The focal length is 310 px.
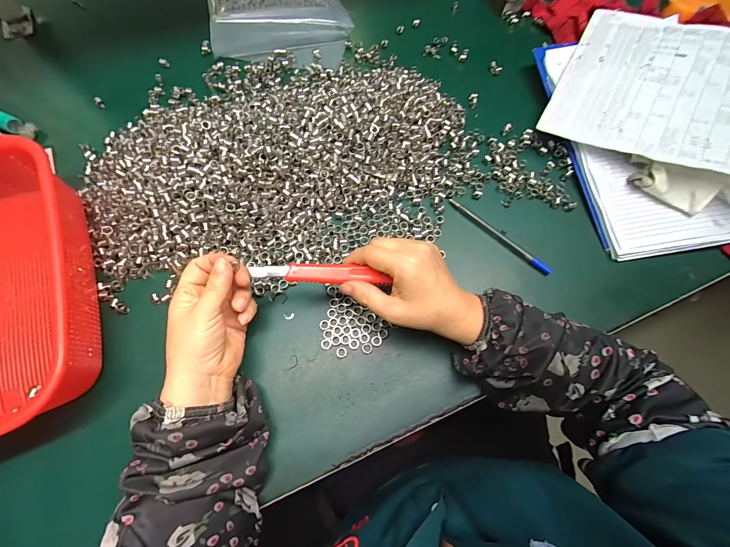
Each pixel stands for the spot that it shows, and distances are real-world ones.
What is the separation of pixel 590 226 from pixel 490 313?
222 millimetres

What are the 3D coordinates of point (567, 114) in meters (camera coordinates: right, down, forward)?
(0.258, -0.202, 0.392)

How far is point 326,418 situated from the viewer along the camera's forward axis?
30.6 cm

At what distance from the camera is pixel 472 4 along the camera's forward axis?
52.9 centimetres

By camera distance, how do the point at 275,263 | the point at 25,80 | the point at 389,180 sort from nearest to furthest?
1. the point at 275,263
2. the point at 389,180
3. the point at 25,80

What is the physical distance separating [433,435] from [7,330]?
55.4cm

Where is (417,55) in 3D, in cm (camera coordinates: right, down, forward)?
(8.3, -34.8, 49.2)

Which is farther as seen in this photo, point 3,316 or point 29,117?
point 29,117

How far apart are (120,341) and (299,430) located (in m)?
0.216

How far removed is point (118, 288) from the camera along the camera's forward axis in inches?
13.51

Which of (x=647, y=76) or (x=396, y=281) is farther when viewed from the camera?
(x=647, y=76)

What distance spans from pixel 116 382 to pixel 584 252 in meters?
0.553

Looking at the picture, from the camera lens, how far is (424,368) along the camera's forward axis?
32.1cm

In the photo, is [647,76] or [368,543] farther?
[647,76]

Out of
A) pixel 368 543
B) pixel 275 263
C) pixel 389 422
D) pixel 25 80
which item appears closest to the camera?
pixel 368 543

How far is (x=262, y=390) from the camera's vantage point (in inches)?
12.26

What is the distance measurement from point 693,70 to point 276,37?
550 millimetres

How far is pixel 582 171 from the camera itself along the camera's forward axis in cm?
39.1

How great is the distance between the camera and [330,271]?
0.277m

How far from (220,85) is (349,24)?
22.2 cm

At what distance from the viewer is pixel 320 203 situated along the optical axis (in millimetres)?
369

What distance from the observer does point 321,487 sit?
41.0cm

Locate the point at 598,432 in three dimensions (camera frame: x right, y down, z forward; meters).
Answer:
(0.194, 0.132, 0.256)
